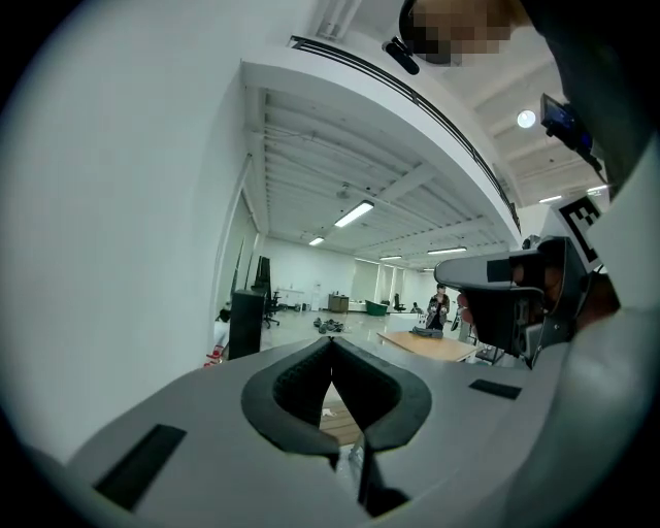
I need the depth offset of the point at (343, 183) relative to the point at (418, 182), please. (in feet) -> about 2.0 ft
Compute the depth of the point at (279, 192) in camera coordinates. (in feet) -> about 9.3 ft
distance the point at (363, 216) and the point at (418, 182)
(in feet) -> about 5.6 ft
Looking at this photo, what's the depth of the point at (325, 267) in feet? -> about 19.3 ft
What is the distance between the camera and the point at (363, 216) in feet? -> about 11.1 ft
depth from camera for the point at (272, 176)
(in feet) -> about 7.7 ft
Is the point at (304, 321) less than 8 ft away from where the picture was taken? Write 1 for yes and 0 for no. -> 0
